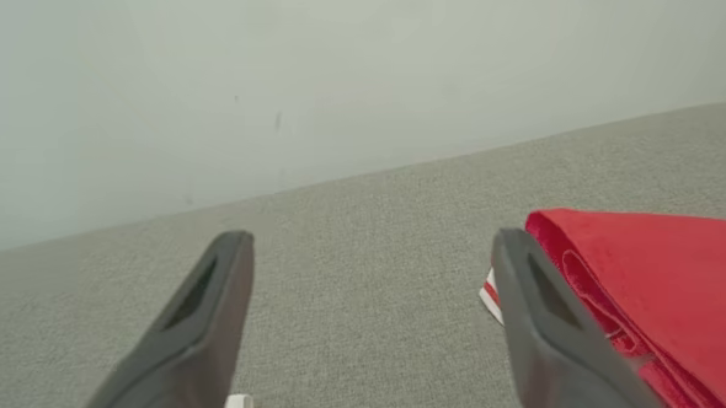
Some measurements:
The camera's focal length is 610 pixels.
- measured depth of the point at 319,37: 22.0 inches
- the point at 369,149 depth: 24.3 inches
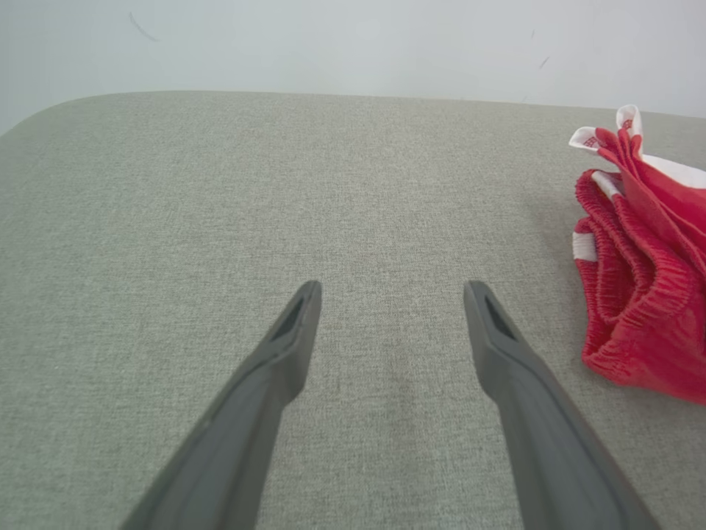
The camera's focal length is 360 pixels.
- measured depth of the garment at 685,287: 5.1 inches
- the point at 439,438 depth: 5.9 inches
